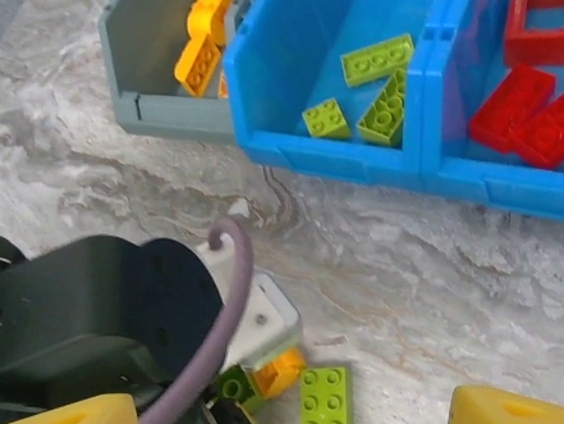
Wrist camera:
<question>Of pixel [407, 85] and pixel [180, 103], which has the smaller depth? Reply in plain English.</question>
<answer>Pixel [407, 85].</answer>
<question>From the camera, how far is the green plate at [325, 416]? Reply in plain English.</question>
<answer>12.5 inches from the camera.</answer>
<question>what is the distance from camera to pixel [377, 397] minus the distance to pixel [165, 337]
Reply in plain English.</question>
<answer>Something like 6.5 inches.</answer>
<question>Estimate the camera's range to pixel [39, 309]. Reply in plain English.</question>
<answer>I'd estimate 6.2 inches.</answer>
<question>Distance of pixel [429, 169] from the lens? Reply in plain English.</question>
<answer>I'd estimate 12.9 inches.</answer>
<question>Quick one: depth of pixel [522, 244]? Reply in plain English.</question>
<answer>Roughly 13.4 inches.</answer>
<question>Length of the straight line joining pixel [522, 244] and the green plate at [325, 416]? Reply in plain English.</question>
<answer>~7.0 inches</answer>
